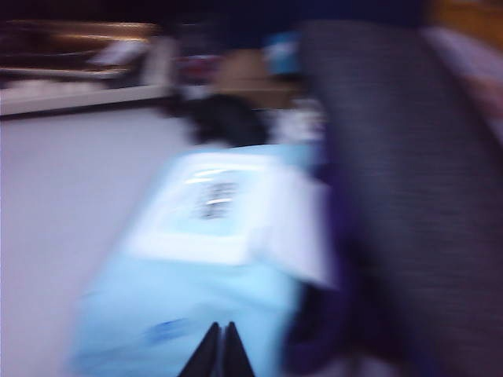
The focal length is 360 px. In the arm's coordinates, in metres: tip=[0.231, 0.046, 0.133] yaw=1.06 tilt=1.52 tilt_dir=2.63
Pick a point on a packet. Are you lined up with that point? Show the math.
Packet: pixel (196, 268)
Where the gripper would land if lowered vertically: below the image
Gap right in the image ~ -0.028 m
Gap up in the image ~ 0.078 m
Image right, in the arm's axes = (cos(yaw), sin(yaw)) = (cos(1.06), sin(1.06)) = (0.489, 0.872)
Image up, in the arm's axes = (-sin(yaw), cos(yaw)) = (-0.872, 0.489)
Move = gap right * image right + gap up * image up = -0.028 * (0.489, 0.872) + 0.078 * (-0.872, 0.489) = (-0.082, 0.014) m
Goal = tip + move = (0.231, 0.046) + (-0.082, 0.014) = (0.149, 0.060) m
Distance to move = sqrt((-0.082)**2 + 0.014**2) = 0.083 m
Lined up (within 0.02 m)? 0.083 >= 0.02, so no
